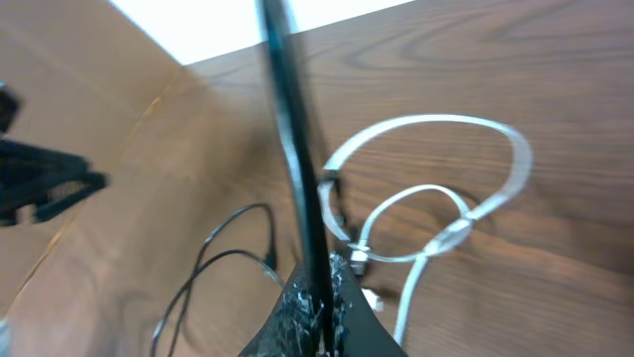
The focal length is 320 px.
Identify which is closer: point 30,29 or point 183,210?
point 183,210

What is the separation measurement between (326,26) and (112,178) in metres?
0.664

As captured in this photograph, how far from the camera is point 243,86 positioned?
647mm

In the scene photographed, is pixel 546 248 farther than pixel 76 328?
No

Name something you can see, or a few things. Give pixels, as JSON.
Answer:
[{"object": "black cable", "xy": [287, 99]}]

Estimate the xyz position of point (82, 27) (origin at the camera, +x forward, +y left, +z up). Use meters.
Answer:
(0.804, 0.584, 0.378)

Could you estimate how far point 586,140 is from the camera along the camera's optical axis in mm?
238

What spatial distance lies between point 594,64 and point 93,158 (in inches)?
40.52

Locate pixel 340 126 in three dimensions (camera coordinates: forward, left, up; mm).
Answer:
(409, -33, 64)

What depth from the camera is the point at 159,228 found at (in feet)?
1.787

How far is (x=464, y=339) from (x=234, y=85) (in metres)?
0.613

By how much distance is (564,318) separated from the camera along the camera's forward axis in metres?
0.194

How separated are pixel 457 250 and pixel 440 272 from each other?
2.2 centimetres

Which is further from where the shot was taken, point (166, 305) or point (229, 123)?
point (229, 123)

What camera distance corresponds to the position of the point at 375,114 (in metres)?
0.384

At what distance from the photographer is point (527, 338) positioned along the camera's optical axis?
199mm

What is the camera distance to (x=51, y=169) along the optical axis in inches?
10.67

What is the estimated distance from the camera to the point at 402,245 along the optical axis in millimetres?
279
